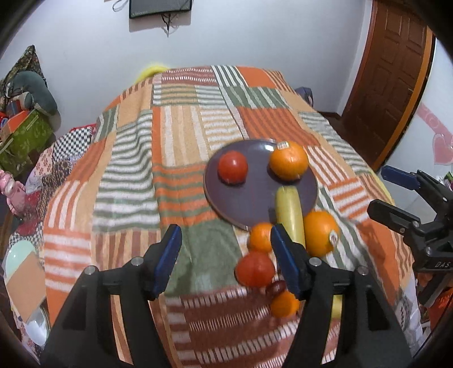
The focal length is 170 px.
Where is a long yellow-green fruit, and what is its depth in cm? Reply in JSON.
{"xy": [290, 215], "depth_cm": 19.8}
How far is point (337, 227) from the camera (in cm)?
17.7
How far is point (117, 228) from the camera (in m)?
0.217
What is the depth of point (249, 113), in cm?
43.1
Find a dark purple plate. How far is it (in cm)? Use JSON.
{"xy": [246, 204], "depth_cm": 26.2}
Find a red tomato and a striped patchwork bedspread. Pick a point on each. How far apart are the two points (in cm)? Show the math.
Red tomato: pixel (233, 167), depth ~ 26.0 cm
Striped patchwork bedspread: pixel (175, 158), depth ~ 31.3 cm
Gap across the image ~ 10.6 cm
Depth gap = 31.3 - 26.0 = 5.3 cm
Total distance = sqrt(gap across the image**2 + depth gap**2) = sqrt(10.6**2 + 5.3**2) = 11.9 cm
